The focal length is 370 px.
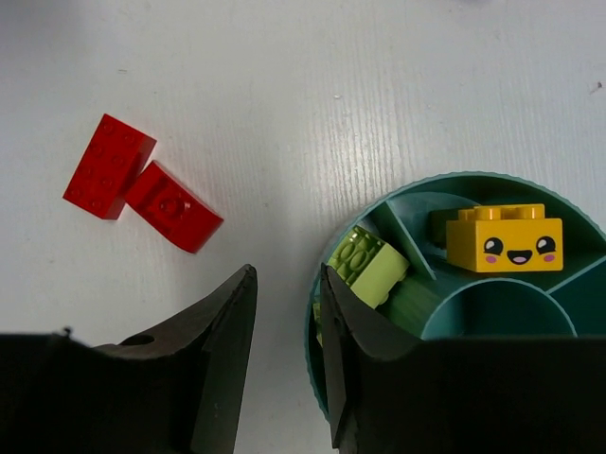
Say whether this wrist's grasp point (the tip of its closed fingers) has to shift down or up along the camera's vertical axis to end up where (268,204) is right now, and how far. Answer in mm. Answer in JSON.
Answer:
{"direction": "up", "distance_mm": 36}

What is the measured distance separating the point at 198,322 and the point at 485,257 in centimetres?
10.3

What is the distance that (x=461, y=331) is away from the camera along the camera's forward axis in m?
0.223

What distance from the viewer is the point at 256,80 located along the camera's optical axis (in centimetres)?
25.7

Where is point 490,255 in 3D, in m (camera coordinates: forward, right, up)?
(0.135, 0.068, -0.009)

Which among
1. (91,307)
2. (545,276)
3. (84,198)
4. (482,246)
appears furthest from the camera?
(91,307)

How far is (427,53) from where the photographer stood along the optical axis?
9.99 inches

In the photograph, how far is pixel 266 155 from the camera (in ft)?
0.848

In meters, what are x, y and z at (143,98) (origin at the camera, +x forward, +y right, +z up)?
(0.260, -0.113, 0.094)

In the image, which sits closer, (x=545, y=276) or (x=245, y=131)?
(x=545, y=276)

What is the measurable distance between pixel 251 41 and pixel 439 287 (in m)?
0.209

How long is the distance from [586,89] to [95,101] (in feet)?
1.123

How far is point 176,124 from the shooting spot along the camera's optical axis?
0.259 meters

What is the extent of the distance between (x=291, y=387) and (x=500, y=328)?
14.5 centimetres

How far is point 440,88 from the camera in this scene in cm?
25.4

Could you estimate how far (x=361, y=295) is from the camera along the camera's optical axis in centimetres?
18.4

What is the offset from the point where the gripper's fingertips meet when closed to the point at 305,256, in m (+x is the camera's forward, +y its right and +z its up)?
(0.110, 0.008, 0.000)

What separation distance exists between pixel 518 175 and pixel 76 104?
0.314 metres

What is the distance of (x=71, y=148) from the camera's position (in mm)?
262

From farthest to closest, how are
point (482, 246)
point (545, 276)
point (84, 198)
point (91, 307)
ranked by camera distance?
point (91, 307)
point (84, 198)
point (545, 276)
point (482, 246)

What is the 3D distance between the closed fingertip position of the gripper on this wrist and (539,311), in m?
0.105

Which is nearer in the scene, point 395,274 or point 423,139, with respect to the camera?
point 395,274

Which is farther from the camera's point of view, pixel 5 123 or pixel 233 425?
pixel 5 123

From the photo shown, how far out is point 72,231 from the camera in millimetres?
263

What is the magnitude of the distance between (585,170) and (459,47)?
4.79 inches

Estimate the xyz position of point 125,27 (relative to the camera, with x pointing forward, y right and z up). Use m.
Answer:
(0.259, -0.125, 0.145)

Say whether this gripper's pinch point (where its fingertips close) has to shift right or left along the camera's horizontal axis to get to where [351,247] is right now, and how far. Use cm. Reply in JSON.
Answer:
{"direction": "right", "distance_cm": 3.2}
